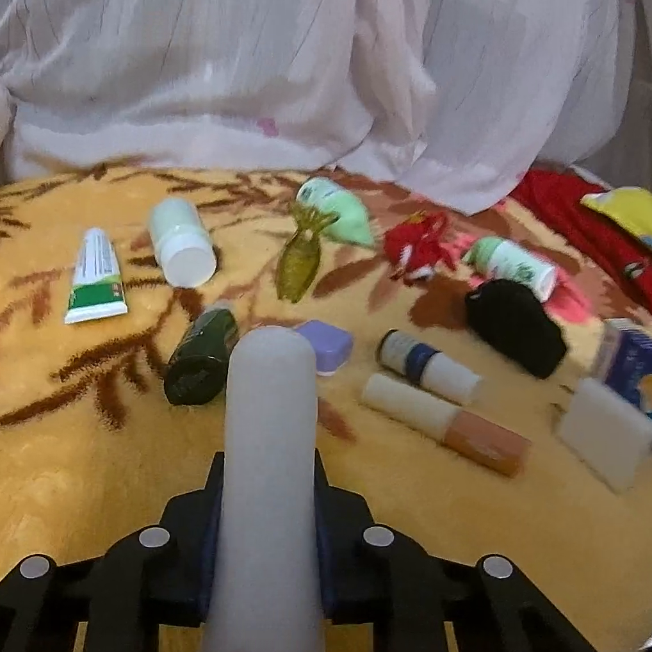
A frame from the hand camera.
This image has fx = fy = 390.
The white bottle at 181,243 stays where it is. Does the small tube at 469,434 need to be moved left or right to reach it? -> left
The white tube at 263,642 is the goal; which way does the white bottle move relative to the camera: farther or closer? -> closer
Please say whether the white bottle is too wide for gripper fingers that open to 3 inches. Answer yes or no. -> no
